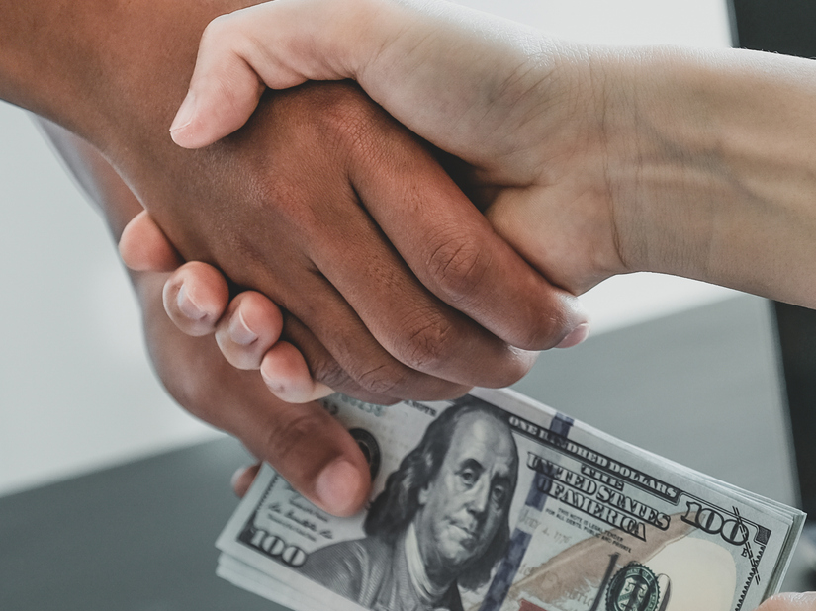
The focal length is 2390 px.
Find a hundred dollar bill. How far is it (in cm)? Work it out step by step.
Location: (514, 554)
Edges: (230, 522), (774, 586)
Size in pixels = √((774 - 230)² + (586 - 522)²) = 548 px
Real size ≈ 14.2 cm
Distance from the camera = focal length · real size / size in pixels = 2390 · 14.2 / 548 = 61.9 cm
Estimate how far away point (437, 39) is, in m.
0.598
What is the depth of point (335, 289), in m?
0.645
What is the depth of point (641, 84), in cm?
61.2
